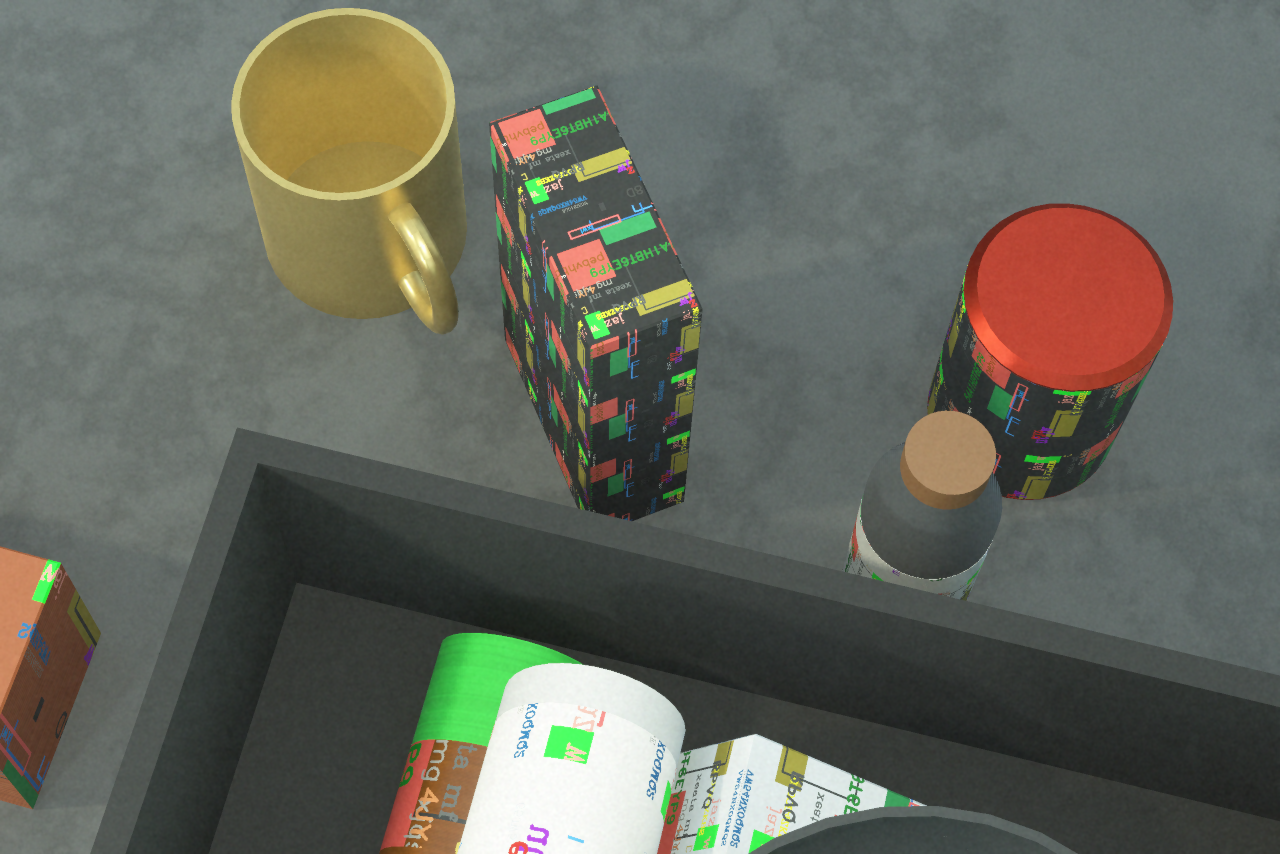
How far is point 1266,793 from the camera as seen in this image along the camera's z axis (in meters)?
0.862

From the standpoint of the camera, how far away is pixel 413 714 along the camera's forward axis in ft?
2.940

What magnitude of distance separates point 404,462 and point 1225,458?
320 mm

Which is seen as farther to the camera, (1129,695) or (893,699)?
(893,699)

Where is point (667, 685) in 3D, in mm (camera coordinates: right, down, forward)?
(10, 96, 903)

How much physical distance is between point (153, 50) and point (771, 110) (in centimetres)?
25.9

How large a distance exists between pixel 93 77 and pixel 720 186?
0.265 m

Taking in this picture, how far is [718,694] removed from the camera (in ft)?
2.958

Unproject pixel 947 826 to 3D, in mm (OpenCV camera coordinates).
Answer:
(90, 117, 708)

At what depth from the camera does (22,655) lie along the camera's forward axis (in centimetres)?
82.5

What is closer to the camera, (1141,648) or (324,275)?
(1141,648)

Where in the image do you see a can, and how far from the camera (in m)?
[1053, 342], 0.843 m

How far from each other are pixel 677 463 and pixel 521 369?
0.282ft

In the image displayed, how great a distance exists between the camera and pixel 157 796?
77.9 cm

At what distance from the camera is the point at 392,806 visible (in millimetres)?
882

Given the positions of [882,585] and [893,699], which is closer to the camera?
[882,585]

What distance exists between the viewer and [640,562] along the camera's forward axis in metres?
0.805

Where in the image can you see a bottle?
(930, 508)

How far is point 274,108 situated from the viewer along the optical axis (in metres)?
0.936
